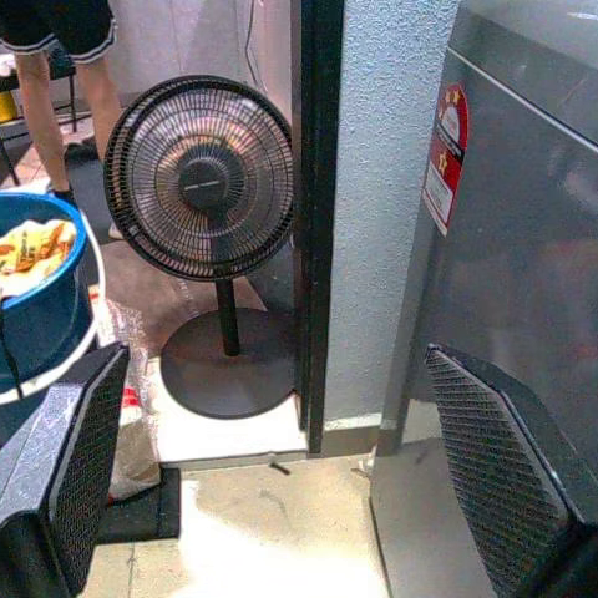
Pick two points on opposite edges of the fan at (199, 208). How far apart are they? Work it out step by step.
Physical span ≈ 60.6 cm
Opposite edges: (199, 76), (199, 412)
Apparent span = 412 − 76 = 336 px
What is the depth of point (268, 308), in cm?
121.6
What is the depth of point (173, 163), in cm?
80.1
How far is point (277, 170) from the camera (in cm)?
78.1
